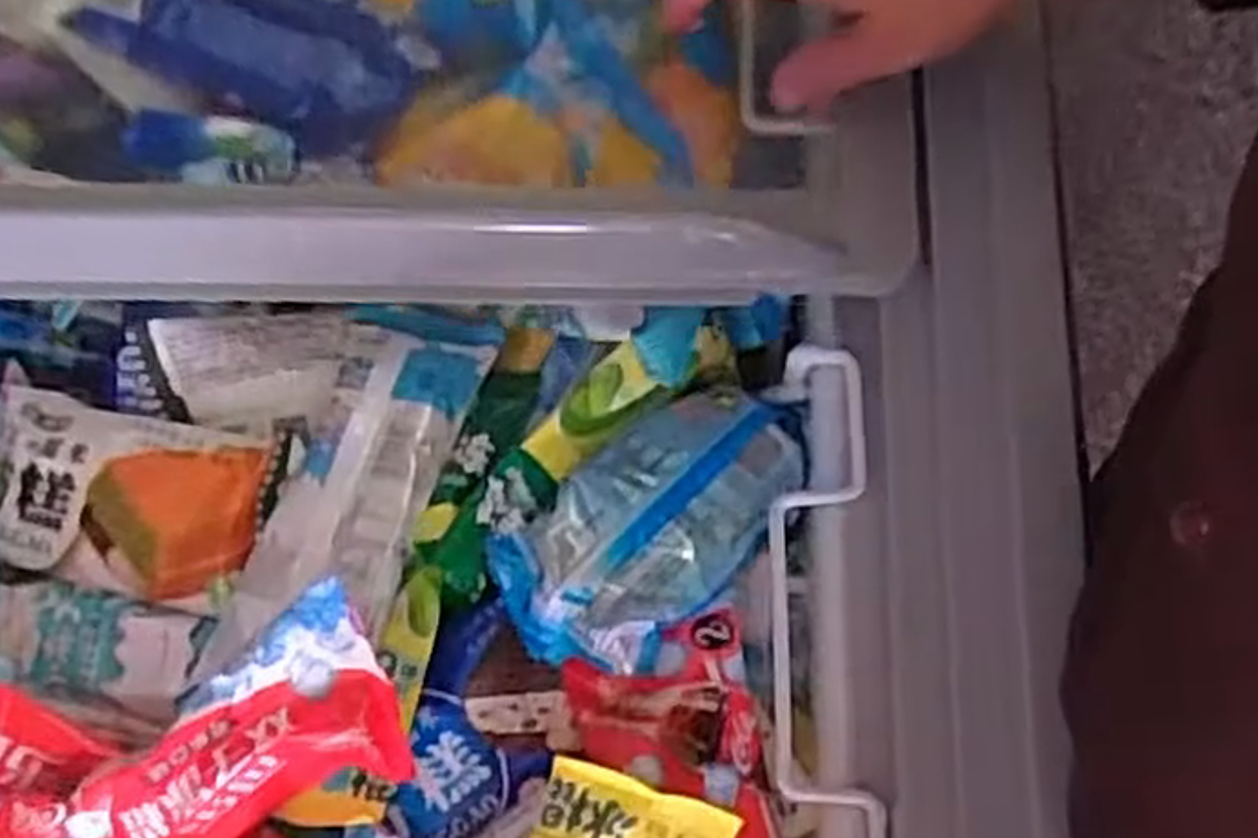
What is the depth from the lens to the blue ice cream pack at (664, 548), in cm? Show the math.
Edge pixels: (520, 639), (793, 414)
Real size across the view ≈ 14.3 cm
Size in pixels = sqrt((793 - 520)^2 + (639 - 414)^2) = 354 px
Focal length ≈ 1270 px
Distance from the camera = focal length * real size / size in pixels = 1270 * 14.3 / 354 = 51.3 cm
